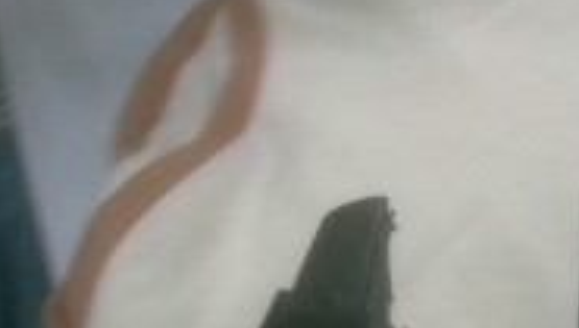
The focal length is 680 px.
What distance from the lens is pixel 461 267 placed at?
0.17 meters

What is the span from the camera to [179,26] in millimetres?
264

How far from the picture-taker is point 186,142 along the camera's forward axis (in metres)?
0.22

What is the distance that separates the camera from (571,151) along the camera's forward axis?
0.18 m

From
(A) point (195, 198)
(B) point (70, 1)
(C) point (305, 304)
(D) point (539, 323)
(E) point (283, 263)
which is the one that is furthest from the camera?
(B) point (70, 1)

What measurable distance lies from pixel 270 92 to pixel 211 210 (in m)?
0.05

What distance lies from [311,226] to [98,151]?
8.1cm

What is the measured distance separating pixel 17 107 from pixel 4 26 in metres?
0.05

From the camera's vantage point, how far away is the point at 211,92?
23.6 cm

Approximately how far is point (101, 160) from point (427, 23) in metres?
0.11

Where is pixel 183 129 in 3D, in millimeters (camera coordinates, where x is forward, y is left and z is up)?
(228, 32, 11)

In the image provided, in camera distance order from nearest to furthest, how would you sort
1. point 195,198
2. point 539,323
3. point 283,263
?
point 539,323 → point 283,263 → point 195,198

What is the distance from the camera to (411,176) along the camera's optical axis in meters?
0.19

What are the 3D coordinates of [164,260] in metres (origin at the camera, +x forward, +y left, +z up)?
(0.196, 0.033, -0.027)

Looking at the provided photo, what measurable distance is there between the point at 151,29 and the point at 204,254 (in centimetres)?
10.7

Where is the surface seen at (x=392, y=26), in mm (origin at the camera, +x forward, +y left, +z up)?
(232, -35, 47)

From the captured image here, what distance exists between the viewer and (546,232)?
166 mm

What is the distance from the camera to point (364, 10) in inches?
9.51

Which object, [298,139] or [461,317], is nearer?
[461,317]

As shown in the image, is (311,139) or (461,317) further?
(311,139)

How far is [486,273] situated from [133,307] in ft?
0.31

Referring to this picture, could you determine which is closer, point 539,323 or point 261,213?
point 539,323

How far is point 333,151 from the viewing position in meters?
0.20
